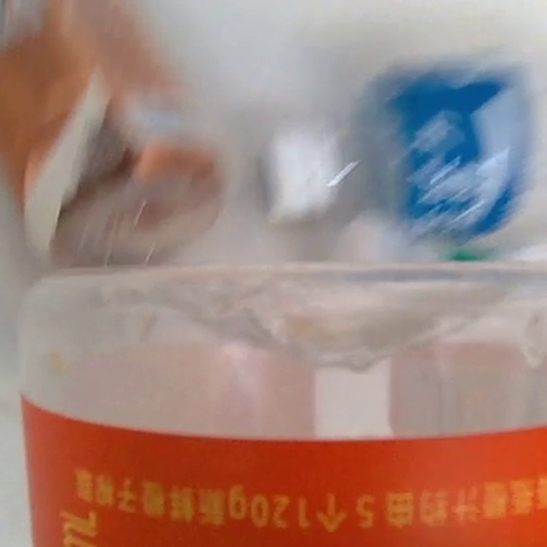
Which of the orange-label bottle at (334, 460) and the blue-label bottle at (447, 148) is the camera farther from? The blue-label bottle.
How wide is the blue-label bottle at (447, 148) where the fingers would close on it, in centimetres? 6.1 centimetres.
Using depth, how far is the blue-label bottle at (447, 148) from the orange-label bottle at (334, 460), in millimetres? 187 millimetres.
